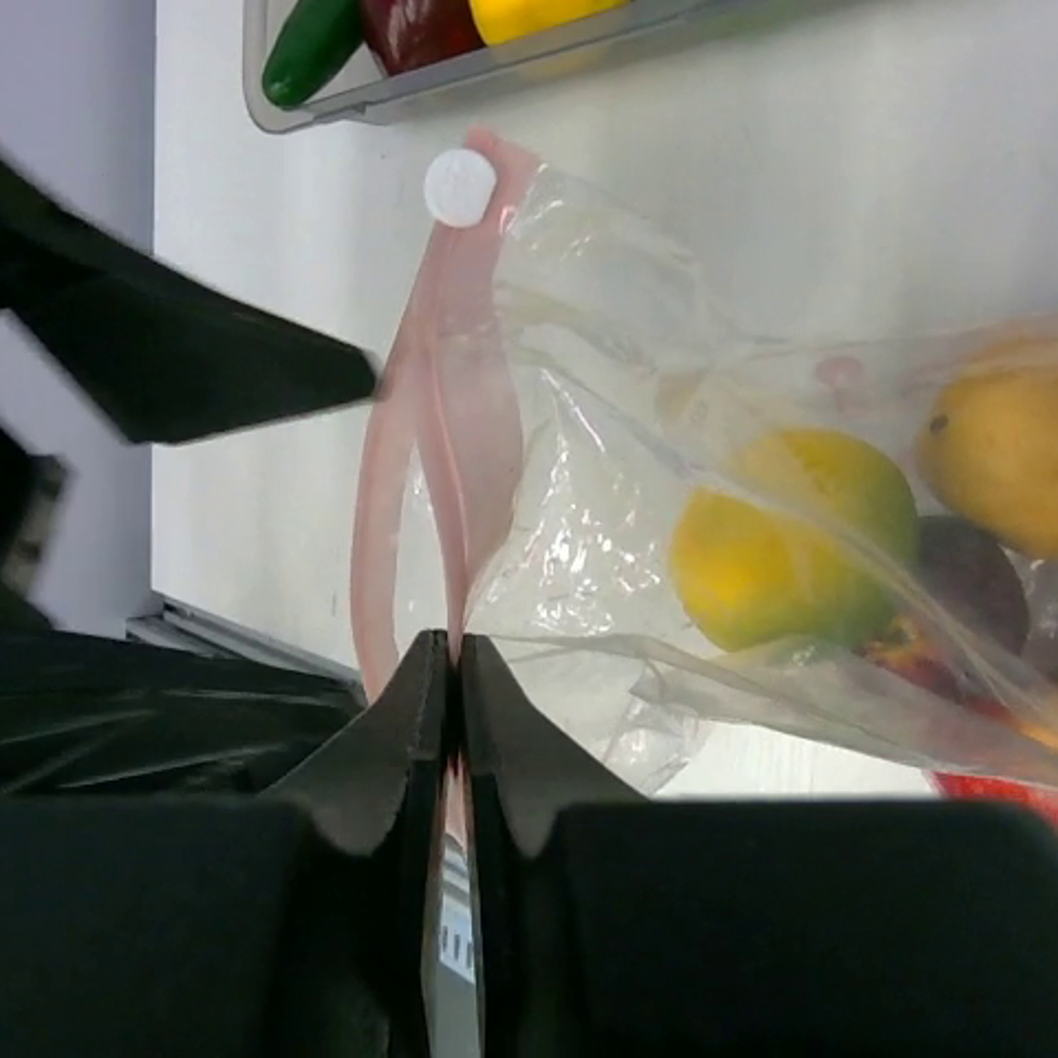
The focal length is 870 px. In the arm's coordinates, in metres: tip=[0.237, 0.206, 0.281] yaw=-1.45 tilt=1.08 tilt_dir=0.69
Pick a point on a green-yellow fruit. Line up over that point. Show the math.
Green-yellow fruit: pixel (759, 574)
Going straight down, the gripper lands at: (858, 583)
Gap right in the image ≈ -0.026 m
Gap up in the image ≈ 0.002 m
Image right, in the arm's axes = (cos(yaw), sin(yaw)) = (cos(-1.45), sin(-1.45)) = (0.121, -0.993)
Image up, in the arm's axes = (-sin(yaw), cos(yaw)) = (0.993, 0.121)
Move = gap right × image right + gap up × image up = -0.026 × (0.121, -0.993) + 0.002 × (0.993, 0.121) = (-0.001, 0.026) m
Goal = tip + move = (0.237, 0.206) + (-0.001, 0.026) = (0.236, 0.232) m
Length of the move = √((-0.001)² + 0.026²) = 0.026 m
Lined up to begin with (within 0.02 m)? 0.026 ≥ 0.02, so no
